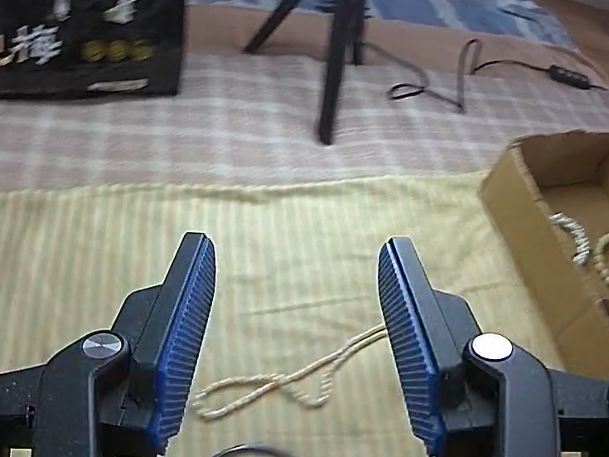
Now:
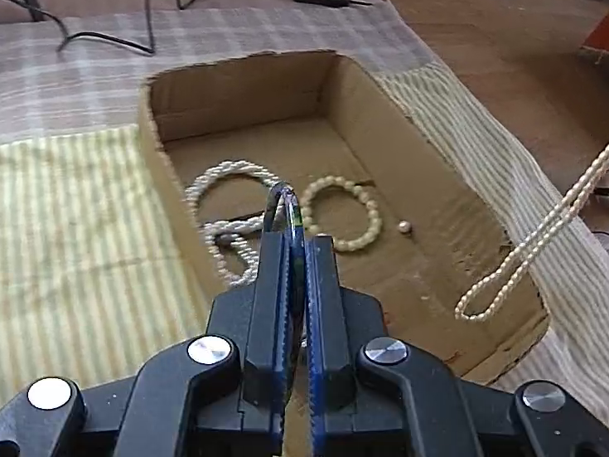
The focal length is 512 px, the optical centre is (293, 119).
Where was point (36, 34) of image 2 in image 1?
[362, 77]
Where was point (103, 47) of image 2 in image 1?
[427, 101]
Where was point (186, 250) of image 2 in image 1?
[530, 280]
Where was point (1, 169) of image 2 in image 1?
[373, 199]
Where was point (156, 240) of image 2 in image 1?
[505, 270]
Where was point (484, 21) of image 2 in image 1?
out of view
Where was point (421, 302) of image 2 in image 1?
out of view
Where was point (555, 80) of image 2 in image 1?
out of view
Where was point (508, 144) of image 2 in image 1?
out of view
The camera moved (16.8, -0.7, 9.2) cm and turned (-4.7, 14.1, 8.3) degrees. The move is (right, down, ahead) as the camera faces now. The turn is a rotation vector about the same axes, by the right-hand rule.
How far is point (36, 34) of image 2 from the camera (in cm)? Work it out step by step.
Match in image 1: (362, 77)
Lens distortion: too large to triangulate
Depth ≈ 42.0 cm
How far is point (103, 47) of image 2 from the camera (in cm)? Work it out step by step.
Match in image 1: (427, 101)
Lens distortion: too large to triangulate
Depth ≈ 43.0 cm
